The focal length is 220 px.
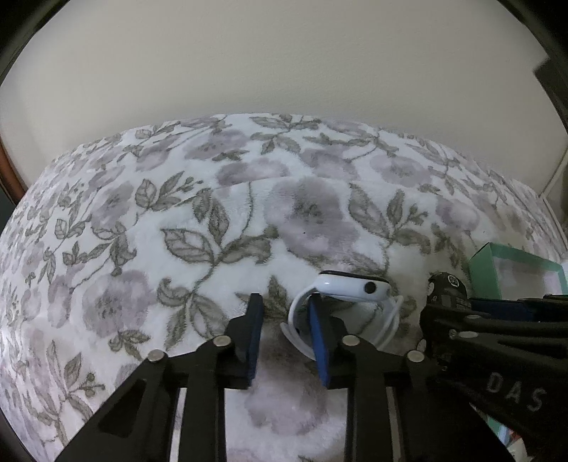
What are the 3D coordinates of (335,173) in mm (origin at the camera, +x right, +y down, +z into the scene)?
(50, -67, 196)

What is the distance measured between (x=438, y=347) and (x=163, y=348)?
0.164 meters

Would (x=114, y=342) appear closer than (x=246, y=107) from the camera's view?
Yes

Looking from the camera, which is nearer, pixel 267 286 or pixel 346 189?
pixel 267 286

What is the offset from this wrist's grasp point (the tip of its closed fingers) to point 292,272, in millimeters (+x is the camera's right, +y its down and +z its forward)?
(7, -17, 9)

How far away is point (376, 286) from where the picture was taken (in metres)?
0.097

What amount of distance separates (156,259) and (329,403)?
15.1 cm

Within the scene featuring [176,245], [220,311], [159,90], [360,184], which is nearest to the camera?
[220,311]

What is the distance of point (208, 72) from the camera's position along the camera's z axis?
231 mm

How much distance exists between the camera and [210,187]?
0.611 ft

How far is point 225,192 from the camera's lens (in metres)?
0.170

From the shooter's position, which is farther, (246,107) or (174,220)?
(246,107)

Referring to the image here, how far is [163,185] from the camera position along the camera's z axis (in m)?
0.191

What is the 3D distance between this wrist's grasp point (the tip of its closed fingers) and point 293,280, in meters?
0.015

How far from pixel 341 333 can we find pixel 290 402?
5.3cm

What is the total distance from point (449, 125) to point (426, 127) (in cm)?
4.6

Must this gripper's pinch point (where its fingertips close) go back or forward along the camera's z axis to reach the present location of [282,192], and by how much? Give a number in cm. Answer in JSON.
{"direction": "forward", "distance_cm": 3.9}

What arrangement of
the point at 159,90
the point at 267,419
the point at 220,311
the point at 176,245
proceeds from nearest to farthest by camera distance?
the point at 267,419 < the point at 220,311 < the point at 176,245 < the point at 159,90

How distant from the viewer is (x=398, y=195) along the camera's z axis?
17.3 centimetres

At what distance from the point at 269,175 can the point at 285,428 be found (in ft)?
0.640

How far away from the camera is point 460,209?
172 millimetres

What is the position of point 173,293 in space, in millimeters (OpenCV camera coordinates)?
(-73, 33, 131)

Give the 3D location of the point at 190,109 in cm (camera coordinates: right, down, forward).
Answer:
(-14.7, -21.5, 27.8)

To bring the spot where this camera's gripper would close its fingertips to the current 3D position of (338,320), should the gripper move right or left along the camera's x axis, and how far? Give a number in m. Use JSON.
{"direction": "right", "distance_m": 0.027}

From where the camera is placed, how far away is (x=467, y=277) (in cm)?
13.2

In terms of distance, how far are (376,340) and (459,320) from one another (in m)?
0.052

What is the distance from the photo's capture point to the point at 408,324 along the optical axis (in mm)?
118
